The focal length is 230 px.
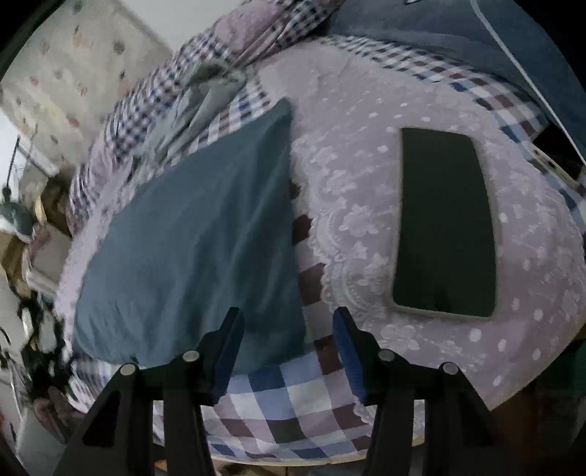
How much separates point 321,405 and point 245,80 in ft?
2.326

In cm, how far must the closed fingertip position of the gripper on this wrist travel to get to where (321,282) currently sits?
3.9

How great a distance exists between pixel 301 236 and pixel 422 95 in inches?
9.60

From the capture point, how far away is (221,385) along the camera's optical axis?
67 mm

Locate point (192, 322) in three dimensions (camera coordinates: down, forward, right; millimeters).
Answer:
(53, 158, -76)

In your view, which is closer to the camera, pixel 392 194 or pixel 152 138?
pixel 392 194

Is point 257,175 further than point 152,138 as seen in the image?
No

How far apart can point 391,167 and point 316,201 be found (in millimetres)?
73

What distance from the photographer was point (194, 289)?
167 millimetres

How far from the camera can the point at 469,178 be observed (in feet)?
0.426

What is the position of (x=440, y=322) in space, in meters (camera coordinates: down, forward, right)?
(0.044, 0.116, 0.096)

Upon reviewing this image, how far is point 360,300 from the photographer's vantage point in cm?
14.2

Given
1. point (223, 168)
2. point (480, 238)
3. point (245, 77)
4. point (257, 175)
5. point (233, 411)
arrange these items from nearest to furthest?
1. point (480, 238)
2. point (233, 411)
3. point (257, 175)
4. point (223, 168)
5. point (245, 77)

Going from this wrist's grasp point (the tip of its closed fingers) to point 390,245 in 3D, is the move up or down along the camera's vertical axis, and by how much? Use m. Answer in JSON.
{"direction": "up", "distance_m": 0.042}

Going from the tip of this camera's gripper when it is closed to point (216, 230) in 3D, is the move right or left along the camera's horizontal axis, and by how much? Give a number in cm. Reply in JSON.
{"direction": "left", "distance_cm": 6.3}

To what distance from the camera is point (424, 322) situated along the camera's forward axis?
0.121 metres

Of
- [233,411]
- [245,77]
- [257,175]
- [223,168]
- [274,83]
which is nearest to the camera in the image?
[233,411]

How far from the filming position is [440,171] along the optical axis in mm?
142

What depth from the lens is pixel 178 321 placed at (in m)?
0.160

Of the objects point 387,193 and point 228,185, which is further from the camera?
point 228,185

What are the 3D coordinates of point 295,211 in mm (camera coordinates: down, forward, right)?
(-36, 190, 5)

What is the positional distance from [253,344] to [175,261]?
0.118 m

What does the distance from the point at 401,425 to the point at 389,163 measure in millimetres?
188

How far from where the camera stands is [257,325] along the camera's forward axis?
0.141 m

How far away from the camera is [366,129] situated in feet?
0.672

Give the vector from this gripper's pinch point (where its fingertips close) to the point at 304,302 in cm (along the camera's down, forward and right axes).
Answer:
(-0.2, 2.7, 1.0)

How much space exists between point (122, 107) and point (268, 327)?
1113 millimetres
